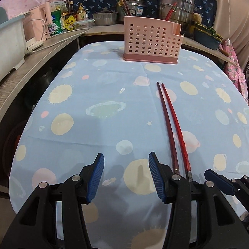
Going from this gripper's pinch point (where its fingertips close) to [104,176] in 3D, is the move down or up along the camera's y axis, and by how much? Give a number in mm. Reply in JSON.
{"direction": "down", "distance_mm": 36}

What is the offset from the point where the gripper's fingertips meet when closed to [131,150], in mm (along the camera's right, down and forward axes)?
(9, 5, 39)

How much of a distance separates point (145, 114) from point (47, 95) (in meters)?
0.232

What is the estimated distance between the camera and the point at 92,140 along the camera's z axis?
178 millimetres

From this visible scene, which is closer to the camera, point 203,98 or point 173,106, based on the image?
point 173,106

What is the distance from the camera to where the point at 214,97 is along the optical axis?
0.249m

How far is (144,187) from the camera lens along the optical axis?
0.459ft

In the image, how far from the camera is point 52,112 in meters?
0.208

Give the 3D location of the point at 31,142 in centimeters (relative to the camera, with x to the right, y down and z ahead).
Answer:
(-17.4, 3.4, 16.8)

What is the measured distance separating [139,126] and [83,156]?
10.2 centimetres

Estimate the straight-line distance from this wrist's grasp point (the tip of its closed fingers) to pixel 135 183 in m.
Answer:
0.048

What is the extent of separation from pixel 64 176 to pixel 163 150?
0.154 meters

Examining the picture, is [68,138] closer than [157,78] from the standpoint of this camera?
Yes

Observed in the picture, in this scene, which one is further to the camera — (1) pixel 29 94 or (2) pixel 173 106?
(1) pixel 29 94

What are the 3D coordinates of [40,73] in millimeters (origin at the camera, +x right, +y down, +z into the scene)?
(-375, -226, 393)

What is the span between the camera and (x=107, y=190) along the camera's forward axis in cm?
13.7

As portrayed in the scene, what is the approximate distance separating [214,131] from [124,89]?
213mm

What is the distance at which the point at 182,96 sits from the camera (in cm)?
24.1

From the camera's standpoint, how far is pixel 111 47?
40.4 cm

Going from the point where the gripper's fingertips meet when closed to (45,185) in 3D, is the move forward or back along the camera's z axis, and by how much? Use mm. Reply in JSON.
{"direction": "back", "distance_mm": 68}

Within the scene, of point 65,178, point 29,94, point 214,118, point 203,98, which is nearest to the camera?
point 65,178

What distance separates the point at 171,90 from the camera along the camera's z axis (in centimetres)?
24.9

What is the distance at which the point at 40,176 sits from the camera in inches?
5.38

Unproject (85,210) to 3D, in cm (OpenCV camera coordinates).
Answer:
(-5.1, 11.3, 11.8)

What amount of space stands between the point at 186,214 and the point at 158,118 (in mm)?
173

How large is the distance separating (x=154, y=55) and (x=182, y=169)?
0.323 meters

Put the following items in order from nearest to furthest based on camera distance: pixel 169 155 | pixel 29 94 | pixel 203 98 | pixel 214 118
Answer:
pixel 169 155 → pixel 214 118 → pixel 203 98 → pixel 29 94
